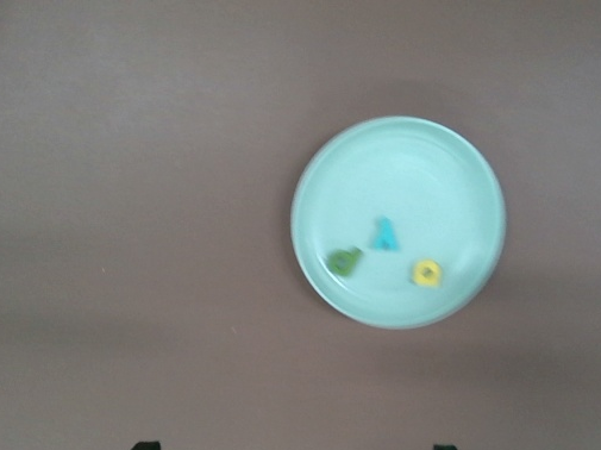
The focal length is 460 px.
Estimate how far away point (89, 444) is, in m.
0.52
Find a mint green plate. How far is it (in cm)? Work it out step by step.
Position in the image: (406, 172)
Edges: (323, 147), (473, 297)
Size in pixels = √((473 - 323)² + (297 - 147)²) = 212 px
Actual size ≈ 20.3 cm
Distance = focal length · actual size / size in pixels = 460 · 20.3 / 212 = 44.0 cm
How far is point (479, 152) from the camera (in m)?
0.42
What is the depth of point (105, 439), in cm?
52.2
